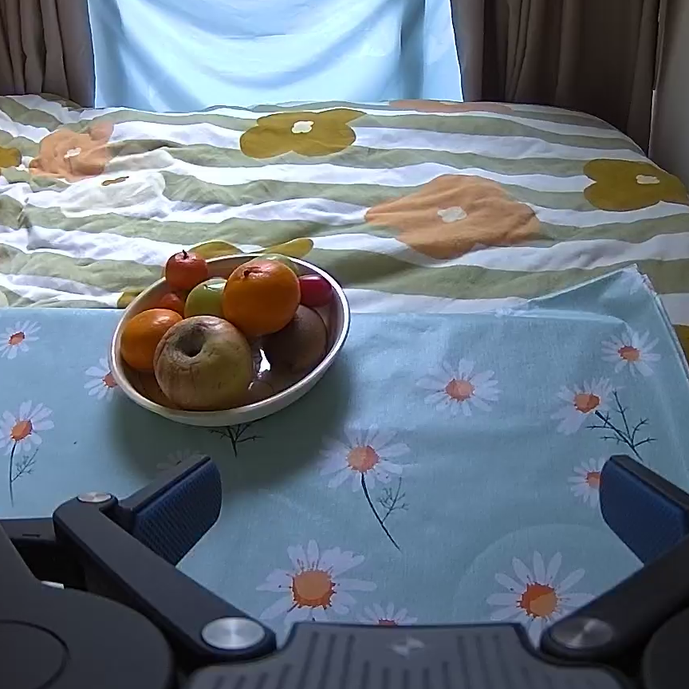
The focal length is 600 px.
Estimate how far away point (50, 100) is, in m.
1.455
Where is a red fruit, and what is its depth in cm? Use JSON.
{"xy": [183, 270], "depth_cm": 49.3}
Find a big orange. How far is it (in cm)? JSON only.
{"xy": [263, 293], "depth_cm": 42.8}
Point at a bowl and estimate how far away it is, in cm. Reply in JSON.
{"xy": [139, 386], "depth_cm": 42.1}
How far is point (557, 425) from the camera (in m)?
0.423
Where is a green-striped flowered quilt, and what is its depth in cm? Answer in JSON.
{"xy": [427, 206], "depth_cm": 102.4}
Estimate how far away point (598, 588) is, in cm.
32.1
